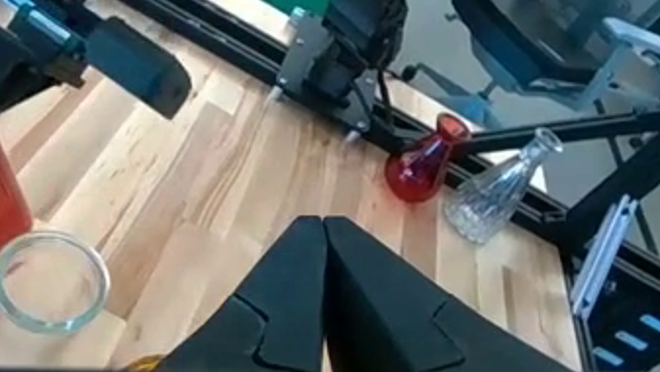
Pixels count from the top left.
If you measured from the camera, how much farther would pixel <651, 77> be than pixel <494, 75>? In meters, please. 1.24 meters
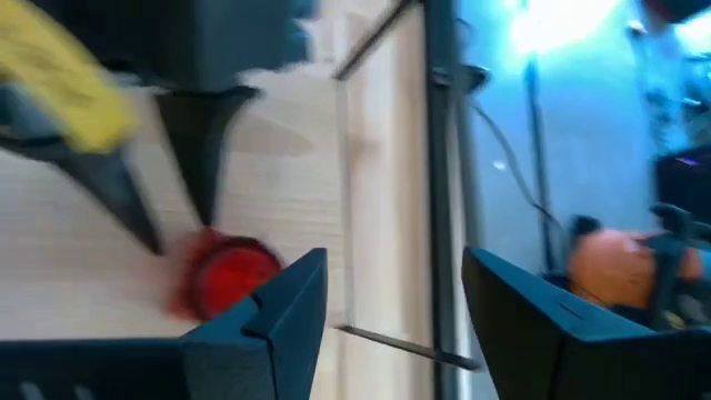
If you measured from the camera, how much farther would pixel <573, 95> be than pixel <366, 238>? In meters, please. 1.76 meters
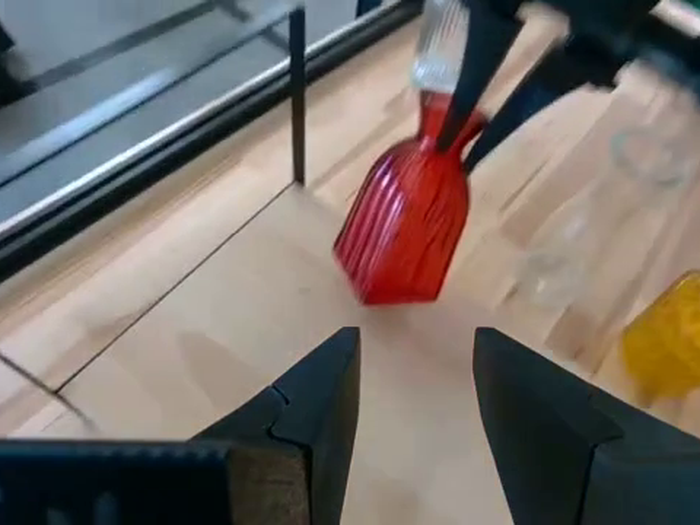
If you measured from the camera, how much farther would pixel <691, 419> be than pixel <253, 363>? In meters, please. 0.05 meters
